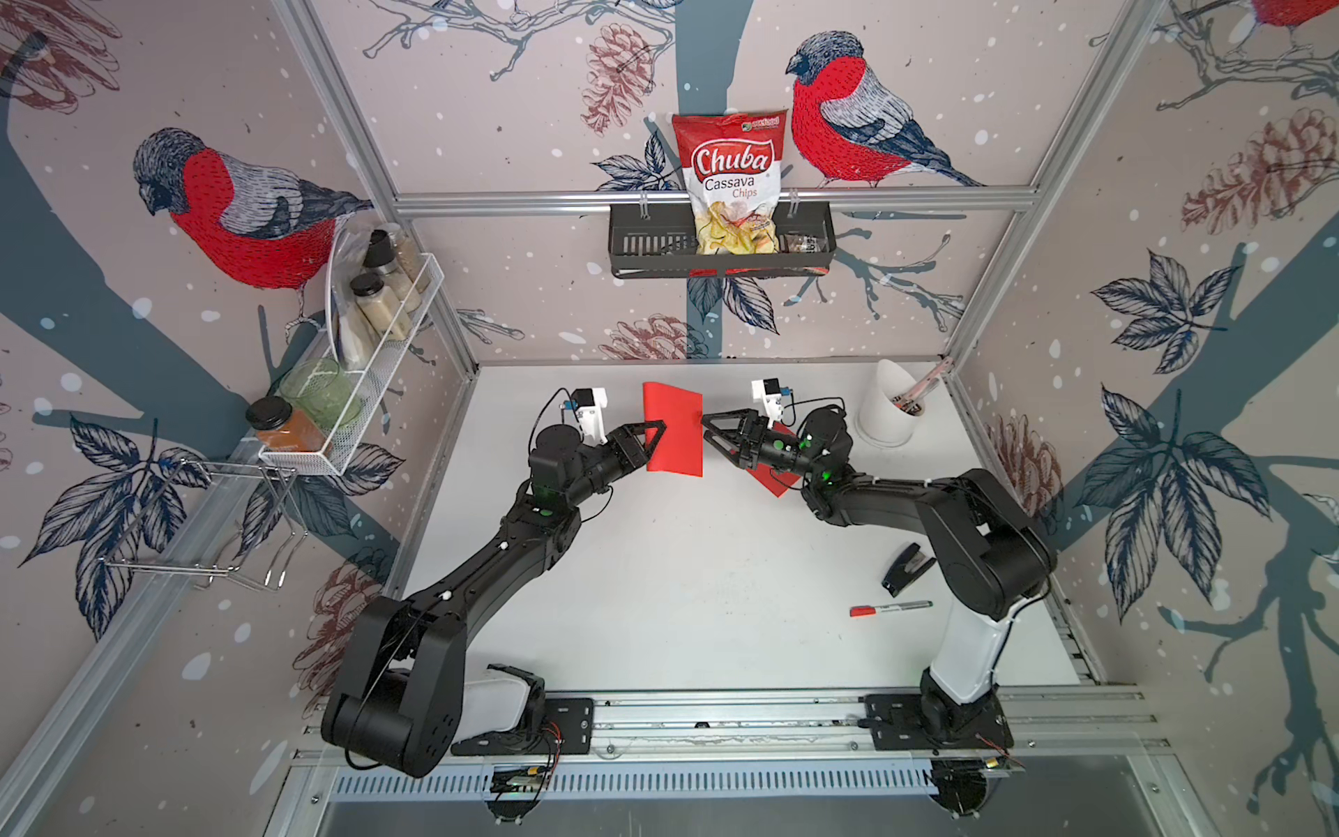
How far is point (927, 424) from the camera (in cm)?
103.8
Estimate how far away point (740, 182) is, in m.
0.843
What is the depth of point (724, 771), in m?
0.714
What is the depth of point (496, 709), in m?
0.585
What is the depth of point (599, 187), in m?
0.969
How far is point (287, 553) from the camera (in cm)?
63.9
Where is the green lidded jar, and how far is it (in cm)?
(321, 393), 71.9 cm
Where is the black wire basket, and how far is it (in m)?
(646, 240), 0.956 m
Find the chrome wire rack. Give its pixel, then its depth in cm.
(234, 524), 65.4 cm
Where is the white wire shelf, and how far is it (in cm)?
(333, 408), 67.1 cm
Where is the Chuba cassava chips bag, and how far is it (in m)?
(731, 158), 0.809 m
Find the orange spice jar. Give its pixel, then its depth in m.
(280, 426), 0.604 m
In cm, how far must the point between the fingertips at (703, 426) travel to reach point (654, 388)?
10.2
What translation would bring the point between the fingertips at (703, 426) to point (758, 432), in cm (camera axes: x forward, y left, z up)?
-6.3, -8.2, -0.7
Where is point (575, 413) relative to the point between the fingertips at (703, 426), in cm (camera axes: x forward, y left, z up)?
-9.1, 19.2, 2.4
